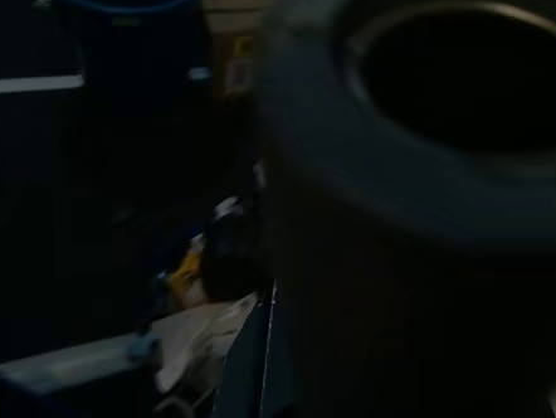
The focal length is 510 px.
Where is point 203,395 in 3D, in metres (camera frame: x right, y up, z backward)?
(-0.098, -0.249, -0.707)

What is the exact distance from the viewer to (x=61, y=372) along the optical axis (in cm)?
72.5

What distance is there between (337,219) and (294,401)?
0.121ft

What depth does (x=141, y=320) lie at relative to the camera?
776 mm

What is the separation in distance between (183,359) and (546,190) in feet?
2.421

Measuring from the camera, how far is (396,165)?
0.036 meters

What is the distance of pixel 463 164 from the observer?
37 mm

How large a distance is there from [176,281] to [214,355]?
0.121 meters

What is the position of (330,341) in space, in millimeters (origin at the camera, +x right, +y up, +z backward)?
(5, -13, -52)

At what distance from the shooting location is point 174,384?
0.716m

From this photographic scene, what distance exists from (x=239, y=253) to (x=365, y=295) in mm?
675

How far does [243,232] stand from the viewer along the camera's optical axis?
2.373ft

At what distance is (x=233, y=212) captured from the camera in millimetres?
756

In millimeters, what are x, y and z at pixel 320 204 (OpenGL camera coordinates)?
(3, 0, -38)

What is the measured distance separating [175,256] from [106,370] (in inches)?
7.44

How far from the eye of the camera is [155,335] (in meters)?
0.749

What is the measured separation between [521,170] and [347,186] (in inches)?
0.53

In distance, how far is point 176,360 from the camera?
729 mm
